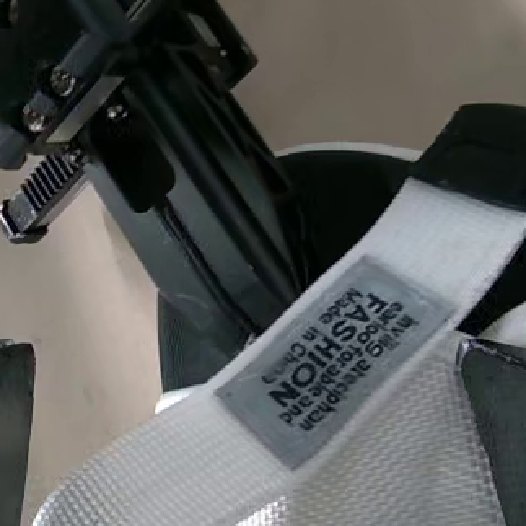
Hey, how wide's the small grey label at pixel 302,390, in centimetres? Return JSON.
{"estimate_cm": 1.5}

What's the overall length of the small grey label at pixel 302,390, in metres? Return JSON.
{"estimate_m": 0.034}

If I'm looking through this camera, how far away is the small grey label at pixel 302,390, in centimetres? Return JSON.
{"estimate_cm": 9.5}

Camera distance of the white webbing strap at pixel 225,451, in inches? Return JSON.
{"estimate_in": 3.6}

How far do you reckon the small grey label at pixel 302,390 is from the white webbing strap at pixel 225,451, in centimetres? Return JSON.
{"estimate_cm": 1.5}

